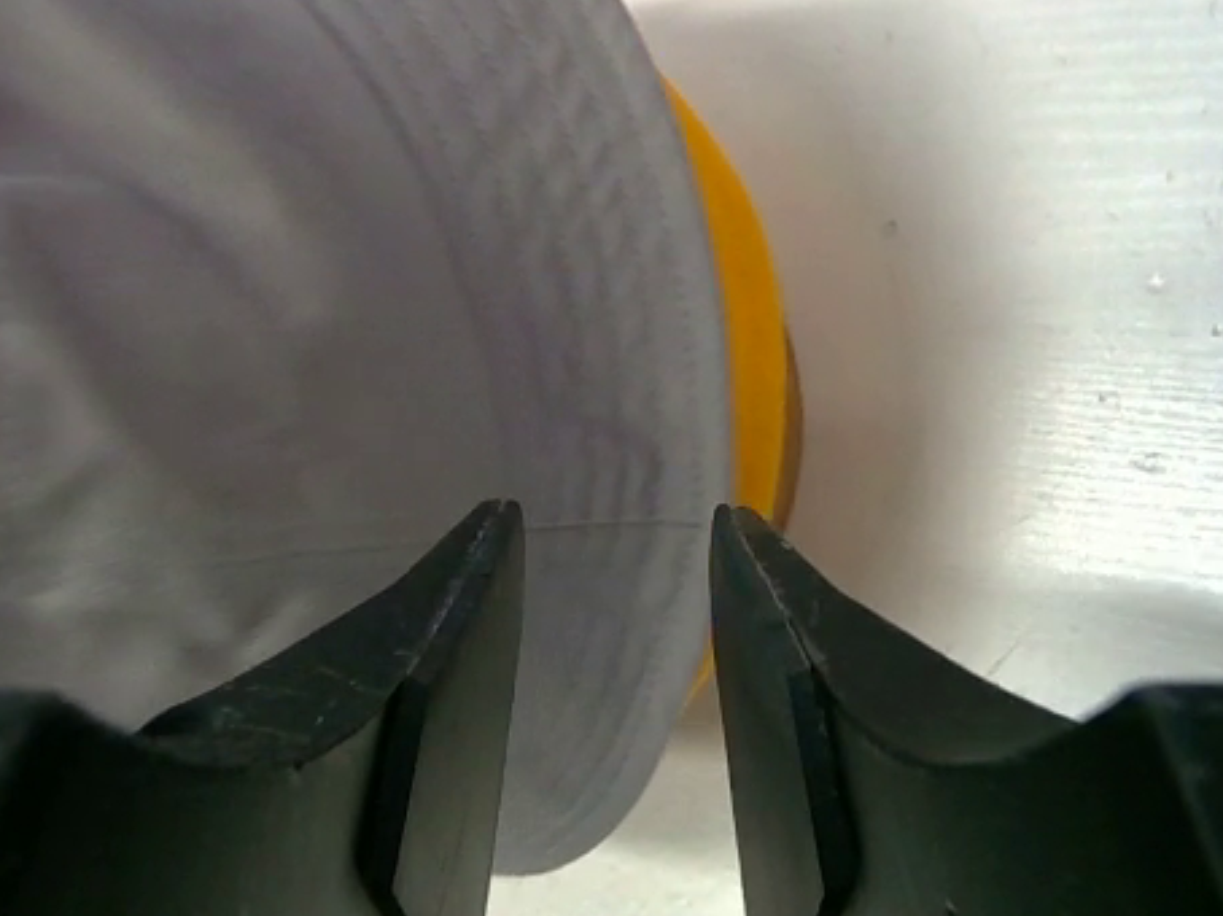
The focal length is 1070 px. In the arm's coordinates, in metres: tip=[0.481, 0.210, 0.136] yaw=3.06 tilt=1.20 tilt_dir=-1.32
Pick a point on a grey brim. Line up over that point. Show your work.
Grey brim: at (569, 408)
Where the gripper would land: (967, 545)
Gap right in the picture ≈ -0.027 m
Gap up in the picture ≈ 0.021 m
Picture right, in the arm's axes = (cos(yaw), sin(yaw)) = (cos(3.06), sin(3.06)) = (-0.997, 0.082)
Picture up, in the arm's axes = (-sin(yaw), cos(yaw)) = (-0.082, -0.997)
Move = gap right * picture right + gap up * picture up = -0.027 * (-0.997, 0.082) + 0.021 * (-0.082, -0.997) = (0.025, -0.023) m
Goal = tip + move = (0.481, 0.210) + (0.025, -0.023) = (0.506, 0.187) m
Length of the move = sqrt(0.025^2 + (-0.023)^2) = 0.034 m
Already lined up (within 0.02 m)? 0.034 >= 0.02, so no
